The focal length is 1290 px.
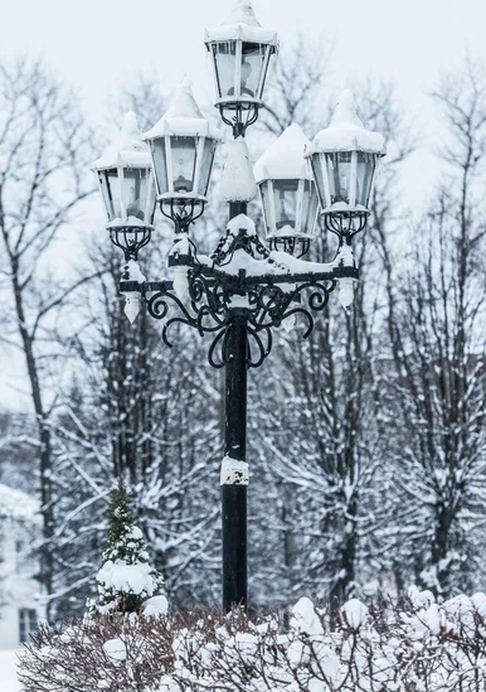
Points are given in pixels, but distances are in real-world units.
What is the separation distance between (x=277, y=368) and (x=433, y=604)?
23.1 meters

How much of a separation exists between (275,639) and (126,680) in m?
1.20

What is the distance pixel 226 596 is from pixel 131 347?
46.2ft

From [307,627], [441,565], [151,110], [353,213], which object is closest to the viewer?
[307,627]

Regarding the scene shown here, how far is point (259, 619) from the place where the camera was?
6.71m

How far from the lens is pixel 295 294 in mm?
8098

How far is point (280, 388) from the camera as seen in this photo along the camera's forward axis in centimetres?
2938

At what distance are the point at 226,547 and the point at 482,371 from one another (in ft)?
46.2

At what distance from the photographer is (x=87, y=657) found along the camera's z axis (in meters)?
7.27

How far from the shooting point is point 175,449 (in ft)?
76.6

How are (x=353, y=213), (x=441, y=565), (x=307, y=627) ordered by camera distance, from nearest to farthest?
(x=307, y=627)
(x=353, y=213)
(x=441, y=565)

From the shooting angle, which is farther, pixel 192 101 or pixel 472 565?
pixel 472 565

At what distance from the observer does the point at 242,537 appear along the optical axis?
777 cm

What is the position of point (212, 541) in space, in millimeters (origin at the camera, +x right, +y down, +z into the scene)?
(-540, 3414, 22576)

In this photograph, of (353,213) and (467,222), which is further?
(467,222)

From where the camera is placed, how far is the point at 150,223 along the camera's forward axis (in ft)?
28.4

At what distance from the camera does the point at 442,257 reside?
67.4 ft

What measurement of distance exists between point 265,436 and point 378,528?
95.0 inches

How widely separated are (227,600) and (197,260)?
2.03 metres

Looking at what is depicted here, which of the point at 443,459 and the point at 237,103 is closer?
the point at 237,103

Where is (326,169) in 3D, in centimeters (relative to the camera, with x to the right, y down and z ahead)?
(51, -108, 789)

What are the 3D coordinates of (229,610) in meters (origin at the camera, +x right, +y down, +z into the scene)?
(-0.08, 1.55, 7.54)

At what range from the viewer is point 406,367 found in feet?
68.3
